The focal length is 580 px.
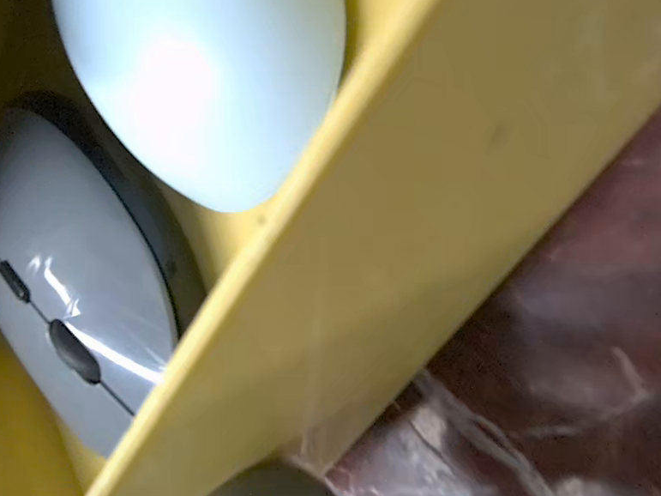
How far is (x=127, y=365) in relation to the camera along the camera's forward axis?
0.432ft

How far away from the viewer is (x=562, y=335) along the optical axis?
10.8 cm

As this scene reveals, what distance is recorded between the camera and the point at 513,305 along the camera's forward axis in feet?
0.368

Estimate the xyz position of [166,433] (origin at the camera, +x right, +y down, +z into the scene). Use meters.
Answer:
(-0.021, 0.022, 0.072)

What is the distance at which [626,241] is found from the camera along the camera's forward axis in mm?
102

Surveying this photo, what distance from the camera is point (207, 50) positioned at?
0.335ft

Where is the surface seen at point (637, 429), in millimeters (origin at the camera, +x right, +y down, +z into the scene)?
(49, 28, 102)

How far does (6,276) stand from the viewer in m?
0.144

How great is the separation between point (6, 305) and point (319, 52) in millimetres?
106

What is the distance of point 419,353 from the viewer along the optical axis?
107 millimetres

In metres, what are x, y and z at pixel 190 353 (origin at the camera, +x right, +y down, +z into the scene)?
(-0.016, 0.011, 0.064)

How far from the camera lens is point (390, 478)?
12.9 cm

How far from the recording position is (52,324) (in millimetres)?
136

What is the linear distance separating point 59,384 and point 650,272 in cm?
13.2

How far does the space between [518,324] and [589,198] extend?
0.96 inches
